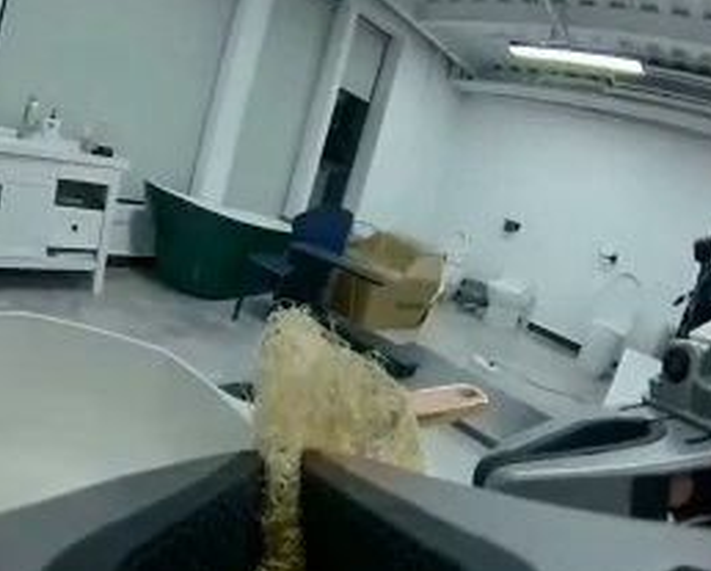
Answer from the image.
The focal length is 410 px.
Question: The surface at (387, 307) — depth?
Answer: 3.07 m

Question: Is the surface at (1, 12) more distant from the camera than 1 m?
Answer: yes

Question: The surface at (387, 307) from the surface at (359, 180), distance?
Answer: 1.76 m

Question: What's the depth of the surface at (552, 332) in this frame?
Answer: 4.42 m

